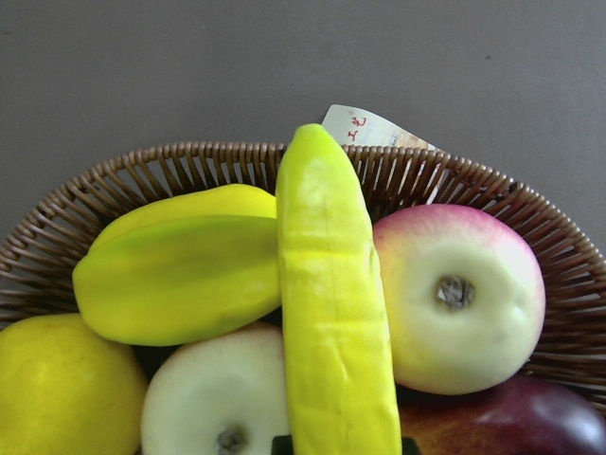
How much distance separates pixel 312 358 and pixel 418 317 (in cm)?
4.5

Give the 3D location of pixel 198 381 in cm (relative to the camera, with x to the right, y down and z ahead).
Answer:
(-4.0, 5.9, 16.5)

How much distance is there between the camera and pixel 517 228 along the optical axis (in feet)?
0.681

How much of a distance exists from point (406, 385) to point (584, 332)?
10.0 cm

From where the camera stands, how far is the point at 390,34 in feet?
0.831

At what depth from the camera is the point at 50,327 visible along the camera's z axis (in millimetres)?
180

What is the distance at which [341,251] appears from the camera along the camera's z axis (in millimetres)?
148

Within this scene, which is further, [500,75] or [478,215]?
[500,75]

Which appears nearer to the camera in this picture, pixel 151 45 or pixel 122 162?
pixel 122 162

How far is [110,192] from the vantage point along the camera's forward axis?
21.1cm

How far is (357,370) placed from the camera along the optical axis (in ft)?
0.449

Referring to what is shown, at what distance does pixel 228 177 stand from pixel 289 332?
9.8cm

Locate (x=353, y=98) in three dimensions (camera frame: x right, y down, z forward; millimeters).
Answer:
(28, -73, 251)

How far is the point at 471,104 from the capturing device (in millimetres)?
249

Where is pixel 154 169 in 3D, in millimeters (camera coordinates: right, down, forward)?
(-74, -28, 217)

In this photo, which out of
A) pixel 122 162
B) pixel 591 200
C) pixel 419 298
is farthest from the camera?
pixel 591 200

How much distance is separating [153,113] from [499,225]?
194mm

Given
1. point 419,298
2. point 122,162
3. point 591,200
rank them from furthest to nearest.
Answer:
point 591,200
point 122,162
point 419,298

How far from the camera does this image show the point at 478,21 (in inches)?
9.94

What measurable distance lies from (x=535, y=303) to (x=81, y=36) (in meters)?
0.277

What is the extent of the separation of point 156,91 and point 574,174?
0.242 meters

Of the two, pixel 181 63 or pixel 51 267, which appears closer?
pixel 51 267

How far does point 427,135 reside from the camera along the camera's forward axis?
24.8 cm
